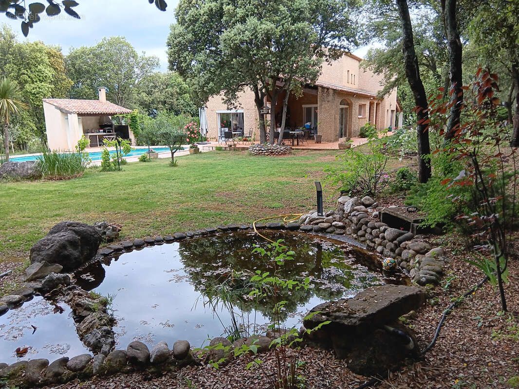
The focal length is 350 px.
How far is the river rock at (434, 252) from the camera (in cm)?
396.6
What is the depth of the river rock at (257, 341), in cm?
262.7
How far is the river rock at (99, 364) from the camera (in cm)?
250.8
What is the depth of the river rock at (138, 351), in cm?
256.4
